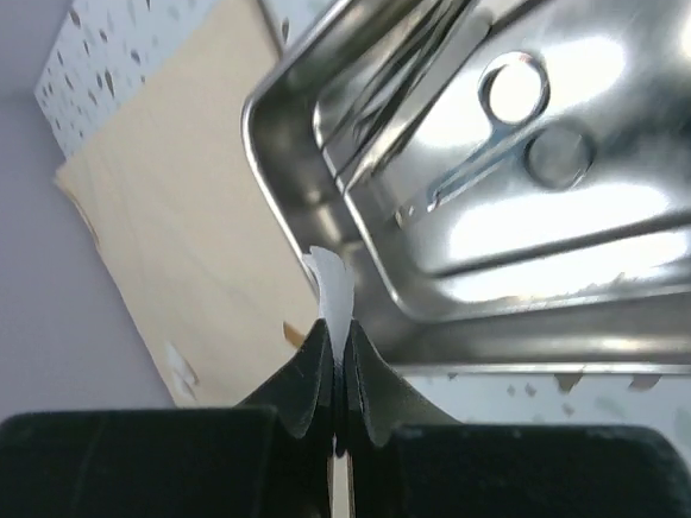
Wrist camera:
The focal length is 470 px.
**camera to the white slip at (331,285) distance pls
[1] 14 centimetres
[2] 7 centimetres**
[1]

**Quick one: depth of point (658,184)?
[1] 8 centimetres
[2] 16 centimetres**
[2]

**between point (222,424) and the steel tray at (527,327) which is further from camera
[1] the steel tray at (527,327)
[2] point (222,424)**
[1]

**How far away from the viewer does point (485,252) sit?
[1] 12 centimetres
[2] 22 centimetres
[3] 76 centimetres
[4] 41 centimetres**
[2]

**What's the spatial distance between the steel tray at (527,327) and the white slip at (331,285)?
[1] 12 centimetres
[2] 31 centimetres
[3] 48 centimetres
[4] 20 centimetres**
[1]

**what depth is point (564,283) at
[1] 20 centimetres
[2] 35 centimetres**
[1]

**Could you estimate how far point (126,189) is from the camera?
[1] 32 centimetres
[2] 53 centimetres
[3] 87 centimetres**
[2]

